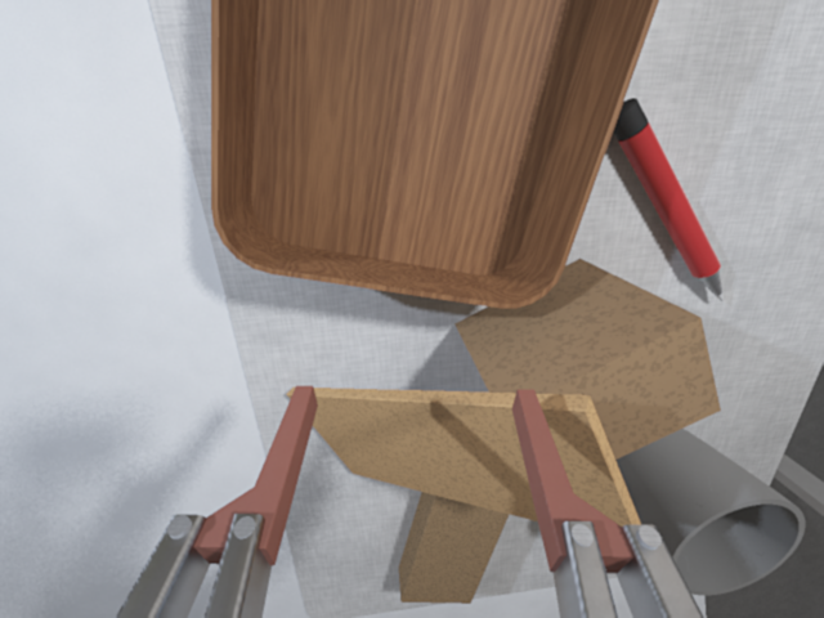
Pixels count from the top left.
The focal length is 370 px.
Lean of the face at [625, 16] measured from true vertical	0 deg
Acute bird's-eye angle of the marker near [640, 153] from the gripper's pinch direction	48 deg
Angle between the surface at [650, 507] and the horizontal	84 deg
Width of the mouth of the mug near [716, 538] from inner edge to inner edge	83 millimeters
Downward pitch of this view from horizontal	67 deg
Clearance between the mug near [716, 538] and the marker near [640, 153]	108 millimeters
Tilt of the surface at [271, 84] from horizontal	0 deg
